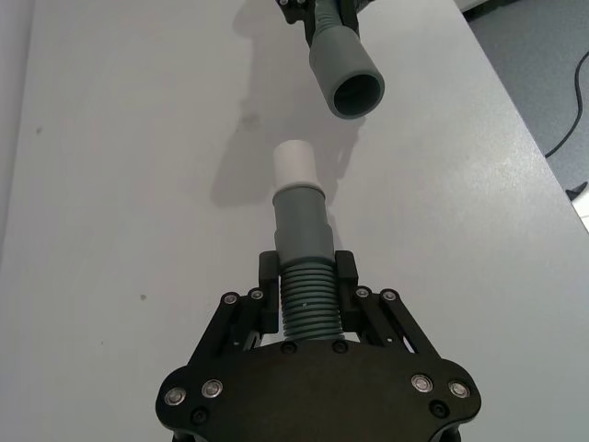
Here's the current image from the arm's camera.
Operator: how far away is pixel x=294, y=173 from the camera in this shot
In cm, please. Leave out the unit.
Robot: 17.3
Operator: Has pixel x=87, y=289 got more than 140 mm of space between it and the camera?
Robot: yes
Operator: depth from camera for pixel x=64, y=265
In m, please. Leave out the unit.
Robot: 0.323
